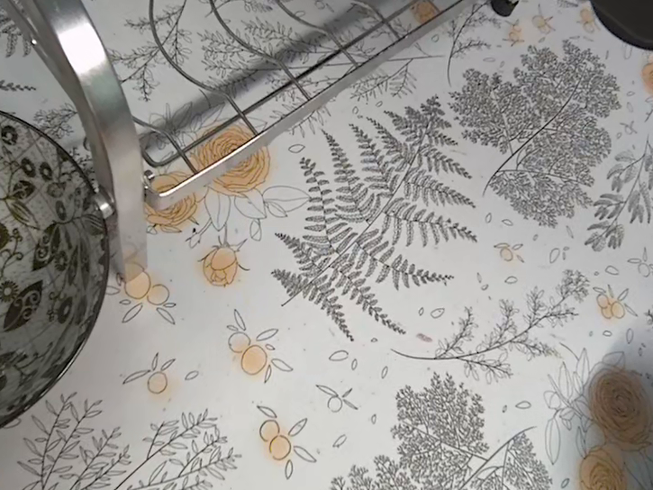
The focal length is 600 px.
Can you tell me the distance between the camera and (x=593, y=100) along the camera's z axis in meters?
0.42

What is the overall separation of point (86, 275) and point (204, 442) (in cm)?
8.5

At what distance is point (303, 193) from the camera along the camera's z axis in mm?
320

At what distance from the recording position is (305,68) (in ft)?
1.16

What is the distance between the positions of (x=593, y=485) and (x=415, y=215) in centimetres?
15.3

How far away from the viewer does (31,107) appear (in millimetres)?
288

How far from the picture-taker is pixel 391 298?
0.31m

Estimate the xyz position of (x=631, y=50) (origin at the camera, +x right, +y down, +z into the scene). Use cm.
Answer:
(22.8, -13.8, 46.1)

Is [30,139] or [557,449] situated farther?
[557,449]

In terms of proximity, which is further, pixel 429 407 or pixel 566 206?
pixel 566 206

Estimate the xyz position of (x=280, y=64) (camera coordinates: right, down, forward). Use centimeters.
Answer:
(-2.7, -9.8, 34.4)

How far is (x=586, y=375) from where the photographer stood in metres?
0.34

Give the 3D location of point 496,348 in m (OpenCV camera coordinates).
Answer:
(0.088, 0.049, 0.324)

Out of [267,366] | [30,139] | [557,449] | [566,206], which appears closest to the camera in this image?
[30,139]

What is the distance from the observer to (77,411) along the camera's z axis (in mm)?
248

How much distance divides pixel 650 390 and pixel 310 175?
218mm

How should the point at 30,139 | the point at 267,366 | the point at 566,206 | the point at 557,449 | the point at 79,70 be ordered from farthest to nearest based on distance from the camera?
1. the point at 566,206
2. the point at 557,449
3. the point at 267,366
4. the point at 30,139
5. the point at 79,70

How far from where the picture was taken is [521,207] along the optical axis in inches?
14.40

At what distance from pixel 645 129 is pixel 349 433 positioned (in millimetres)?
302

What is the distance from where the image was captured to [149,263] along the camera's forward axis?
279 millimetres

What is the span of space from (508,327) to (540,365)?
0.080ft

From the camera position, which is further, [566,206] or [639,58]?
[639,58]

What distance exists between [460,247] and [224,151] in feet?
0.45
